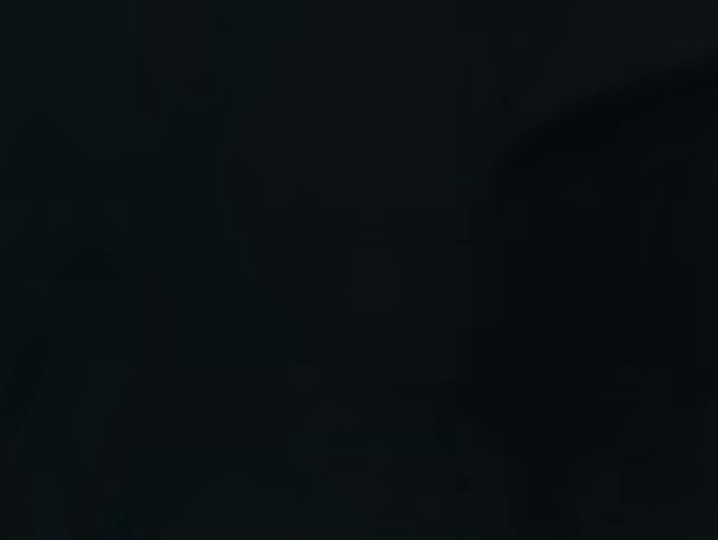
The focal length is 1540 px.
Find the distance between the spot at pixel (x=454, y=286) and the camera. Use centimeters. 24.4 cm.
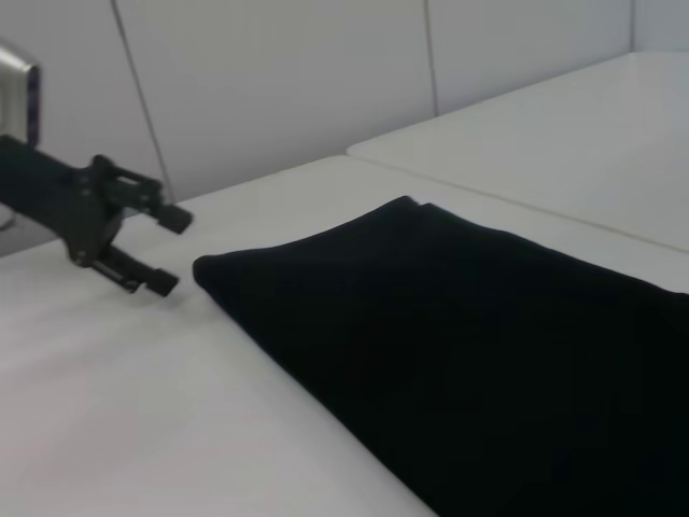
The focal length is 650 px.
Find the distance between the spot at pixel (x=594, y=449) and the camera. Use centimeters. 29.8 cm.
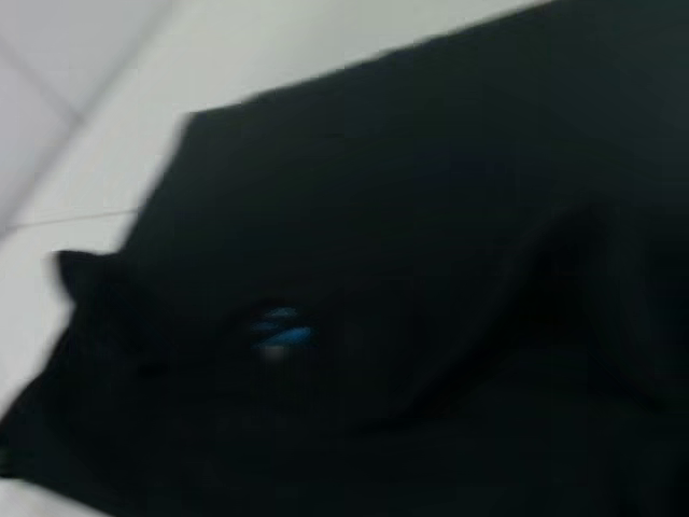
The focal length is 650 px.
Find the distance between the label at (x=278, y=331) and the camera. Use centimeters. 43.0 cm.
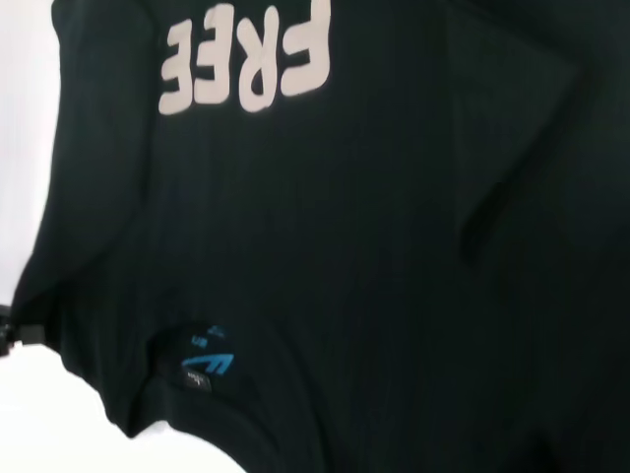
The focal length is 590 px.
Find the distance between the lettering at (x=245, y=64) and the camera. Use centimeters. 32.2 cm.
